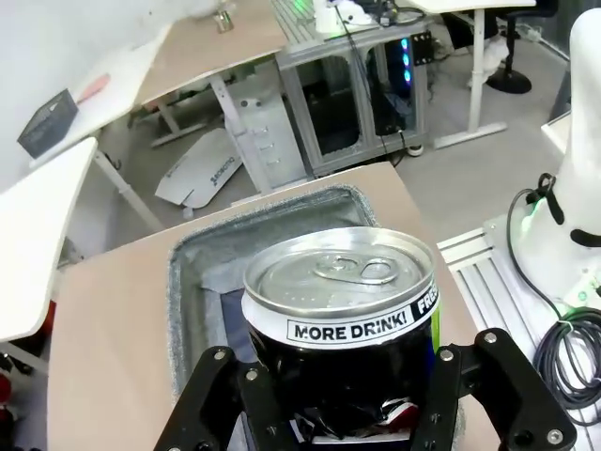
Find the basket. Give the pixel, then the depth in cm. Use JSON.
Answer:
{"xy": [189, 283], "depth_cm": 36.9}

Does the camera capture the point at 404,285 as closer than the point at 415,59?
Yes

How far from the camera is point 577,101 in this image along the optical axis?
258 mm

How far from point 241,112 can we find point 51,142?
852 mm

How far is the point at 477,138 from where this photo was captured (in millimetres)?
1661

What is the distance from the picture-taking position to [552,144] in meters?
0.550

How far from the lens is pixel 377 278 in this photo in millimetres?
102

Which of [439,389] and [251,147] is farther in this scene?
[251,147]

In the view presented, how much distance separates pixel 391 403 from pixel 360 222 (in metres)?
0.297

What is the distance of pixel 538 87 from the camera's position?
1.856 meters

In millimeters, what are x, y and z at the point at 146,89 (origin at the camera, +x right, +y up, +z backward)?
(-599, 546, -1148)

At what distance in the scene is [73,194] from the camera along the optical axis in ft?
2.185

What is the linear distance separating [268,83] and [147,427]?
1434 mm

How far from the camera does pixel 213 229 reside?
37.2 cm

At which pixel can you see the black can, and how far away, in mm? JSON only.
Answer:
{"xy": [343, 301], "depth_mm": 93}

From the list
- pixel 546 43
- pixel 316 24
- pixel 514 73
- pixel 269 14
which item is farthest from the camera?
pixel 546 43

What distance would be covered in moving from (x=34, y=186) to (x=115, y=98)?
1.951 ft

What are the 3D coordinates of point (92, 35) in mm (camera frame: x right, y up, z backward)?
(-1634, 1532, -1995)

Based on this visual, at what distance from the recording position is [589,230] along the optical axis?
30.2cm
